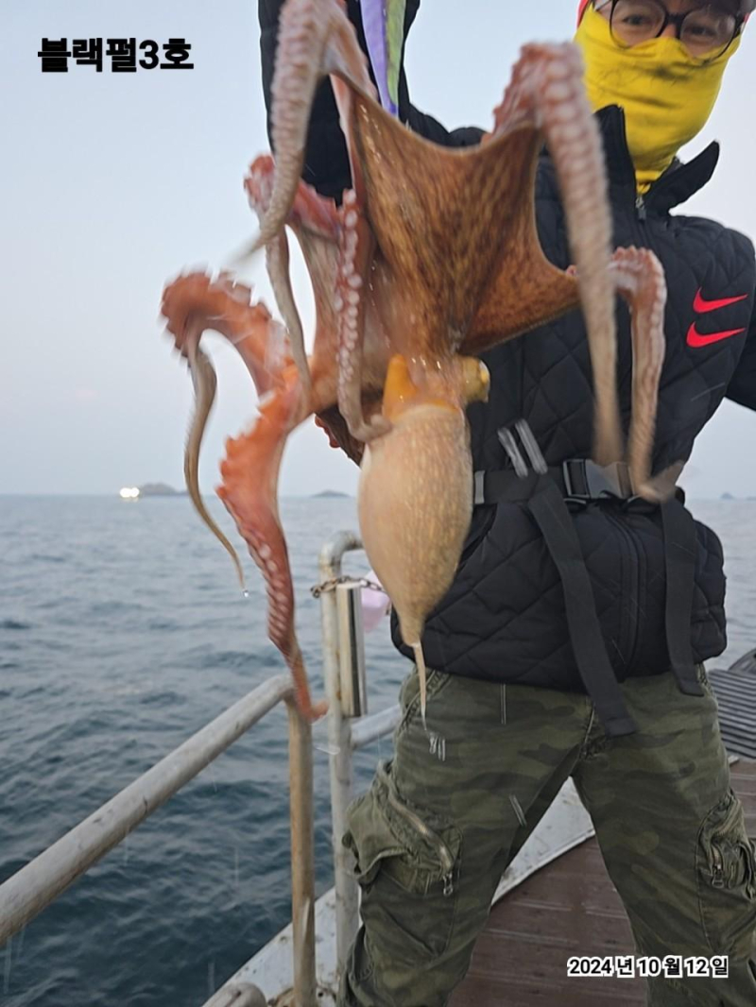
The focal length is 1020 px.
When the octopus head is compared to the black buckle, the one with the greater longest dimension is the octopus head.
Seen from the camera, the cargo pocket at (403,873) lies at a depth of 1204 millimeters.
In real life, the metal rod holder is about 207 millimeters long.
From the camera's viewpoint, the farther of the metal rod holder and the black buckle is the metal rod holder.
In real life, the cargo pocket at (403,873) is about 231 millimeters long.
